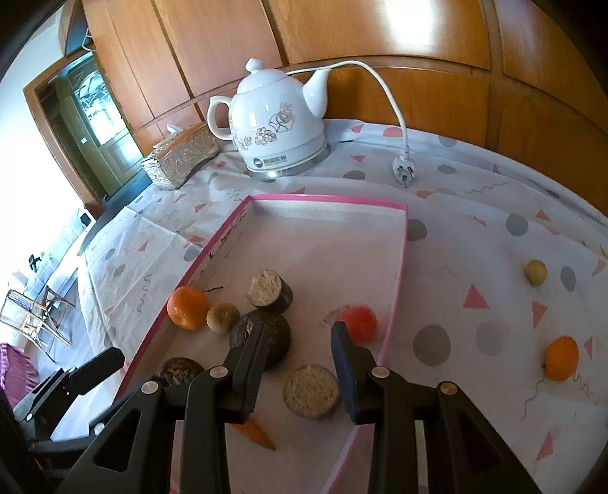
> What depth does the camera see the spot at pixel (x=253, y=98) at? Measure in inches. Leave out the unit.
10.5
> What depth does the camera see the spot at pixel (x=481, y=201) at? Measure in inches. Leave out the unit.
8.5
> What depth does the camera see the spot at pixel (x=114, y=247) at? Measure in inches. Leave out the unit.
15.3
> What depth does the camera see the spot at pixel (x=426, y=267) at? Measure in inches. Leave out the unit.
7.3
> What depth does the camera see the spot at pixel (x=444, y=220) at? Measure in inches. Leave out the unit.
8.0
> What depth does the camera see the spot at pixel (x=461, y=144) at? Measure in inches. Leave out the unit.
10.1
